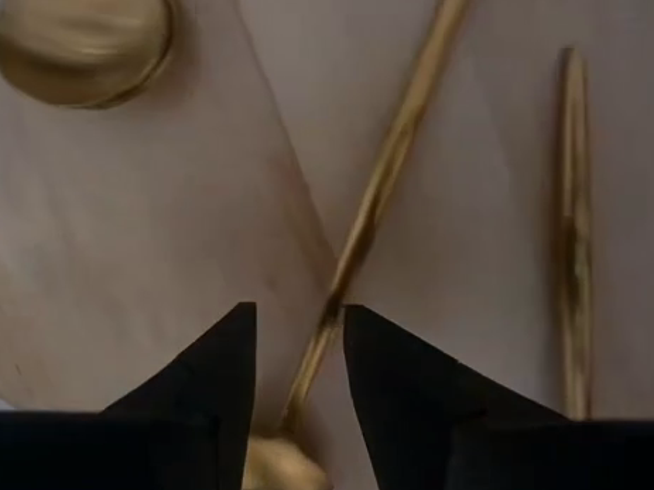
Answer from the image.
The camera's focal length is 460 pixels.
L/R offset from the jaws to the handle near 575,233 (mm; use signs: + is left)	-64
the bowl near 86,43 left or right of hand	left
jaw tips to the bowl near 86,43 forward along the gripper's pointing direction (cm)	0.8
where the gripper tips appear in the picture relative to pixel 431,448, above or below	above
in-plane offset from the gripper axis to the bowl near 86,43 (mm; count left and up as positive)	48, 64
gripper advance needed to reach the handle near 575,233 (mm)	8
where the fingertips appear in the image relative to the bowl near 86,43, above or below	below
